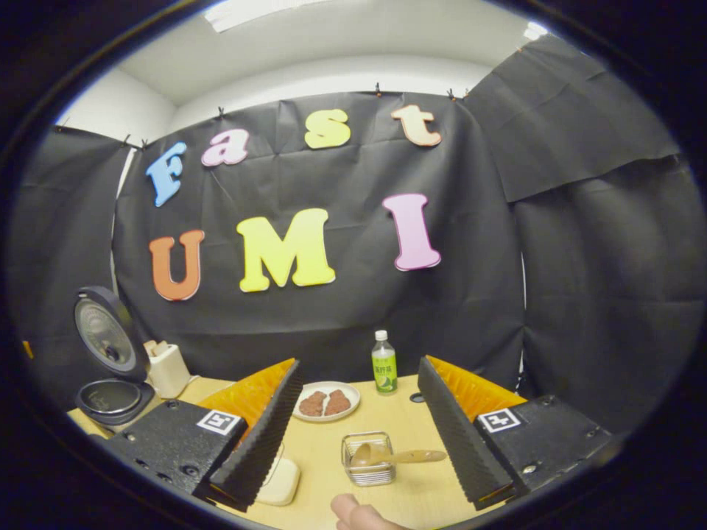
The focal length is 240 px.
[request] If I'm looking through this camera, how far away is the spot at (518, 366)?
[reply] 0.736m.
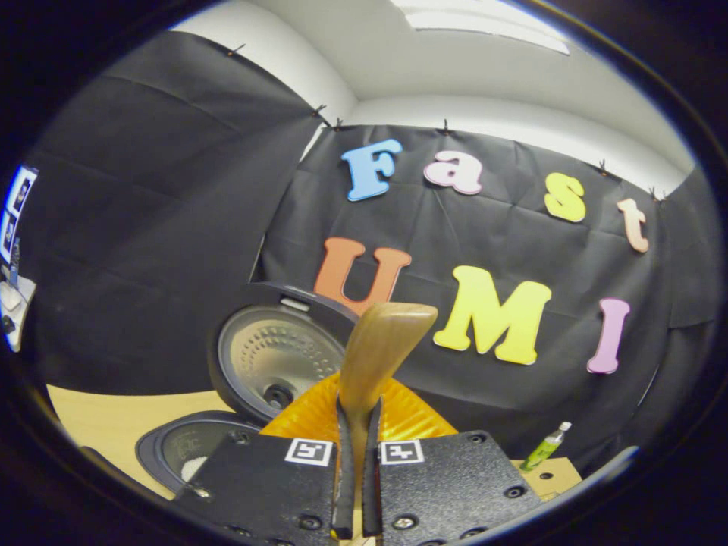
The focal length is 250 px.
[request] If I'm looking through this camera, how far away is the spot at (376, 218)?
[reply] 0.808m.
